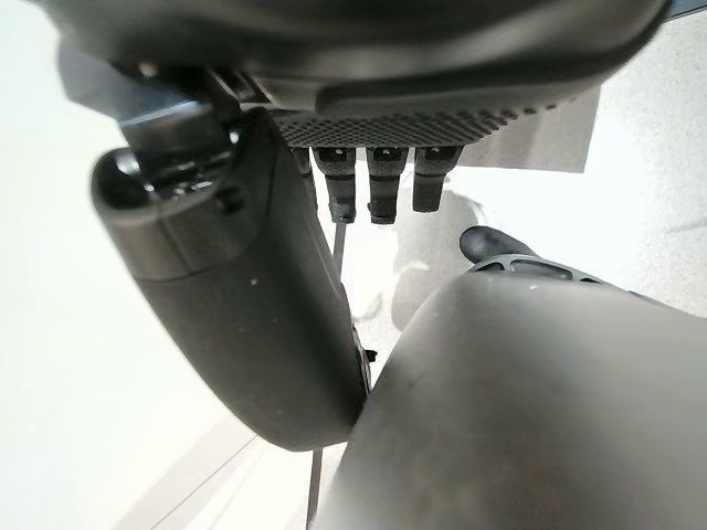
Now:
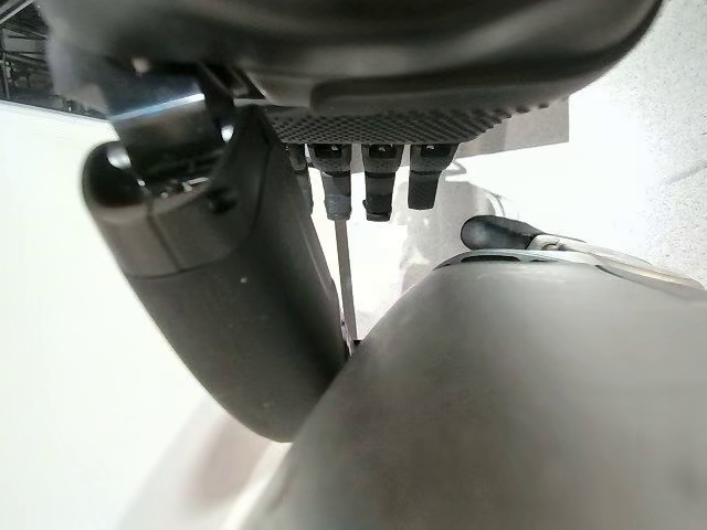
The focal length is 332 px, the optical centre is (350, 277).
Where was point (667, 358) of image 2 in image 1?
out of view
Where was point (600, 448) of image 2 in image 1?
out of view
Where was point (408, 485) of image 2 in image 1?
out of view
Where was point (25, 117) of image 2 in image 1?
hidden
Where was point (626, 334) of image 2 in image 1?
out of view
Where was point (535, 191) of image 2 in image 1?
[541, 215]
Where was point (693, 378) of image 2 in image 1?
out of view
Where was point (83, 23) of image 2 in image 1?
on the gripper
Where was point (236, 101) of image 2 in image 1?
on the gripper
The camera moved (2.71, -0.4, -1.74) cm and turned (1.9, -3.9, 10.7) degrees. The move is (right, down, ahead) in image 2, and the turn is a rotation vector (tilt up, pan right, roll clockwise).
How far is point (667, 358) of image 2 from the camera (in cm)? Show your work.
In image 1: out of view, so can't triangulate
Depth by eye ≈ 9.3 cm
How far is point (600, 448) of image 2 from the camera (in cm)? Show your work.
In image 1: out of view, so can't triangulate
Depth by eye ≈ 6.6 cm
